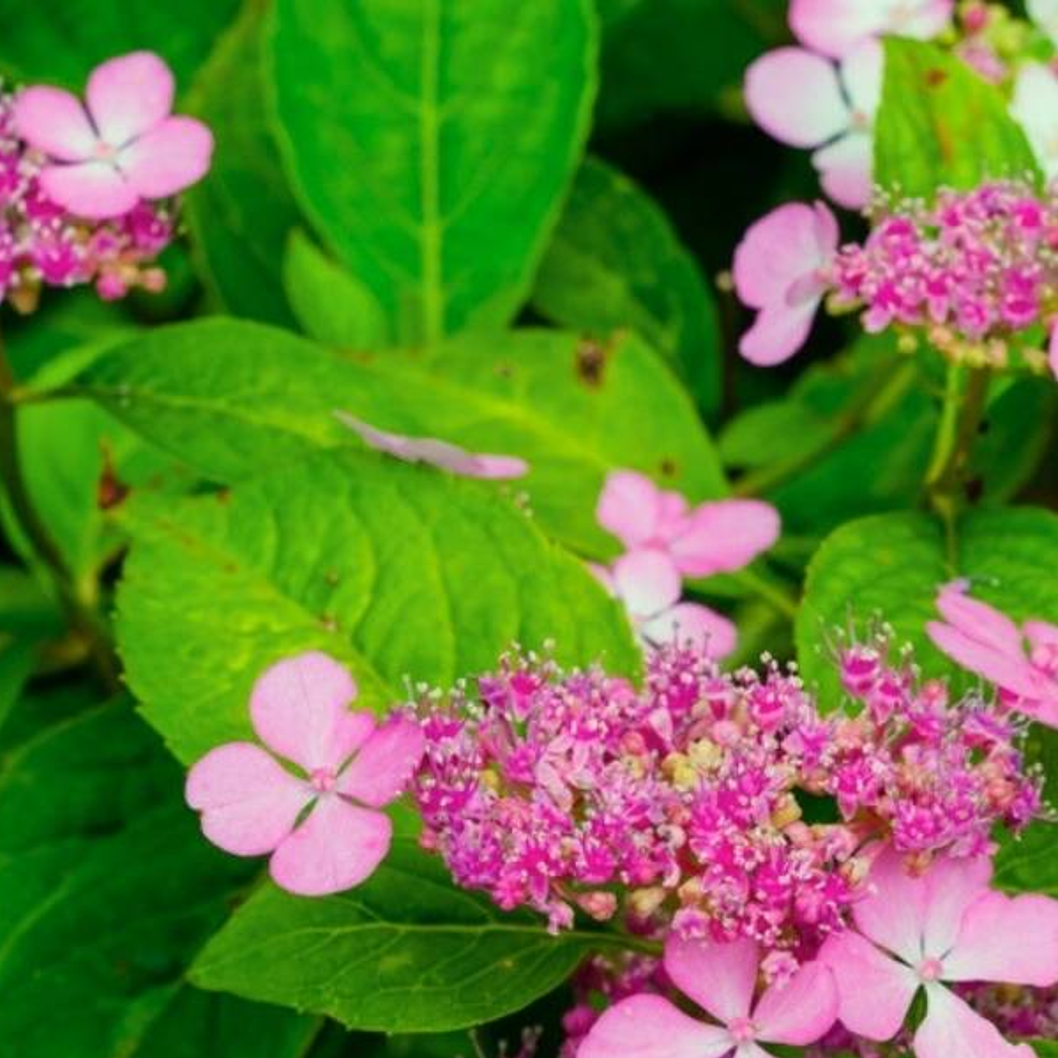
The green leaf at x=343, y=589 lies at roughly 16.2 inches from the camera.
